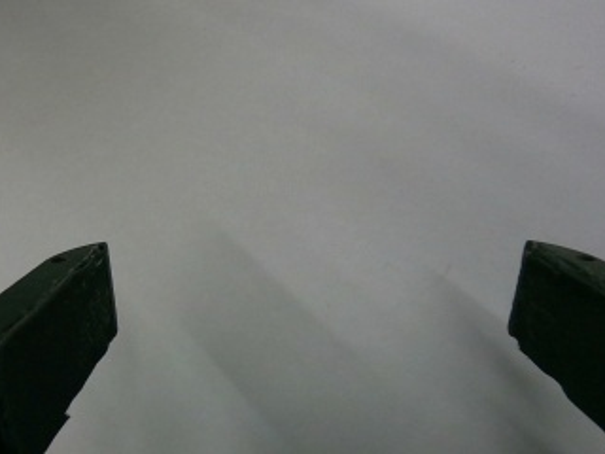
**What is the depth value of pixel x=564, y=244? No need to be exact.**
12 cm.

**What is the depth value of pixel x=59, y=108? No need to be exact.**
16 cm.

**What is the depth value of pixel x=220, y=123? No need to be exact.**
15 cm.

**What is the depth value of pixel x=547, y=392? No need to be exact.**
11 cm.

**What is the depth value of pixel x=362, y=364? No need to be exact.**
11 cm.

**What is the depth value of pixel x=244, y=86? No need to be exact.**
16 cm.

